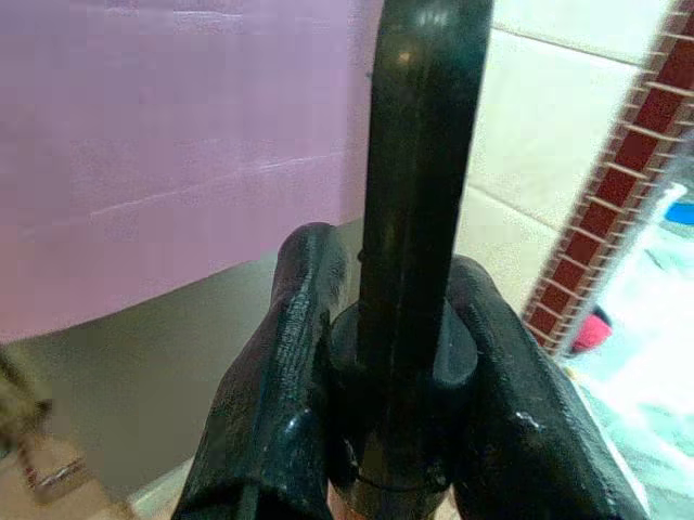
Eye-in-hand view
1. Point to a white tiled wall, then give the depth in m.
(553,142), 0.587 meters
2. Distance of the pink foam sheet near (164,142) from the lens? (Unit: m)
0.412
